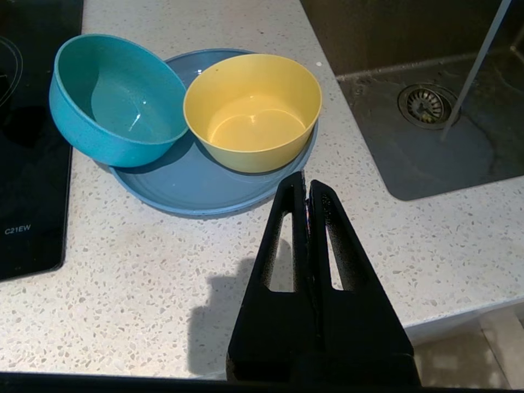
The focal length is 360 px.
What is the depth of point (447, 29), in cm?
61.6
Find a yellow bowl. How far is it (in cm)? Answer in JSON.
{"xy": [252, 102], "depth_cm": 35.1}
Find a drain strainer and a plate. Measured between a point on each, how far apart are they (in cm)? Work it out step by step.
Drain strainer: pixel (427, 100), depth ≈ 61.3 cm
Plate: pixel (184, 184), depth ≈ 31.6 cm
Offset across the image ≈ 38.6 cm
Depth offset = 61.3 - 31.6 = 29.7 cm
Straight-line distance = √(offset across the image² + depth offset²) = √(38.6² + 29.7²) = 48.7 cm
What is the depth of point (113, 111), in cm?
31.7
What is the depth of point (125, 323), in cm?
26.9
